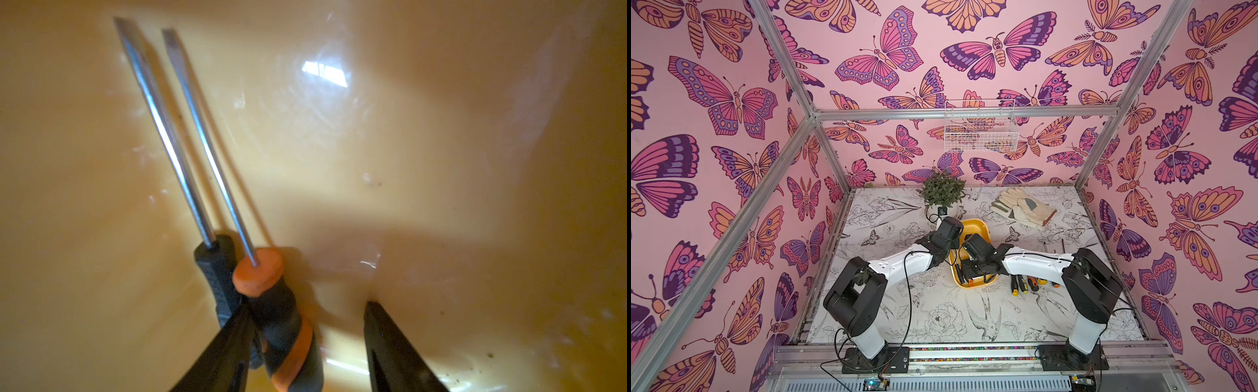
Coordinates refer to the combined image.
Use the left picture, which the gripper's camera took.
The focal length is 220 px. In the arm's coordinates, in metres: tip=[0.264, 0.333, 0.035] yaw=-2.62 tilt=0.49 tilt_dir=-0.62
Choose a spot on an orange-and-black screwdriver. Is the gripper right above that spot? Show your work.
Orange-and-black screwdriver: pixel (282, 326)
Spot straight below the gripper: (311, 312)
Gap right in the image ≈ -0.009 m
Gap up in the image ≈ 0.001 m
Image right, in the arm's axes = (cos(yaw), sin(yaw)) = (cos(-2.62), sin(-2.62)) = (-0.867, -0.498)
Image up, in the arm's axes = (-sin(yaw), cos(yaw)) = (0.498, -0.867)
Move = gap right × image right + gap up × image up = -0.009 × (-0.867, -0.498) + 0.001 × (0.498, -0.867) = (0.008, 0.004) m
Goal = tip + move = (0.264, 0.333) + (0.008, 0.004) = (0.272, 0.337) m
Length of the move = √(0.008² + 0.004²) = 0.009 m
Lined up (within 0.02 m)? 0.009 < 0.02, so yes
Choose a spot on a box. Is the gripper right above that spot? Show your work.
Box: pixel (423, 142)
Spot straight below the gripper: (311, 312)
Gap right in the image ≈ 0.038 m
Gap up in the image ≈ 0.065 m
Image right, in the arm's axes = (cos(yaw), sin(yaw)) = (cos(-2.62), sin(-2.62)) = (-0.867, -0.498)
Image up, in the arm's axes = (-sin(yaw), cos(yaw)) = (0.498, -0.867)
Move = gap right × image right + gap up × image up = 0.038 × (-0.867, -0.498) + 0.065 × (0.498, -0.867) = (-0.001, -0.075) m
Goal = tip + move = (0.264, 0.333) + (-0.001, -0.075) = (0.263, 0.258) m
Length of the move = √((-0.001)² + (-0.075)²) = 0.075 m
Lined up (within 0.02 m)? 0.075 ≥ 0.02, so no
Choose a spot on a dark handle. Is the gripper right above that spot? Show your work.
Dark handle: pixel (217, 267)
Spot straight below the gripper: (311, 312)
Gap right in the image ≈ -0.035 m
Gap up in the image ≈ 0.021 m
Image right, in the arm's axes = (cos(yaw), sin(yaw)) = (cos(-2.62), sin(-2.62)) = (-0.867, -0.498)
Image up, in the arm's axes = (-sin(yaw), cos(yaw)) = (0.498, -0.867)
Move = gap right × image right + gap up × image up = -0.035 × (-0.867, -0.498) + 0.021 × (0.498, -0.867) = (0.041, -0.001) m
Goal = tip + move = (0.264, 0.333) + (0.041, -0.001) = (0.305, 0.332) m
Length of the move = √(0.041² + (-0.001)²) = 0.041 m
Lined up (within 0.02 m)? 0.041 ≥ 0.02, so no
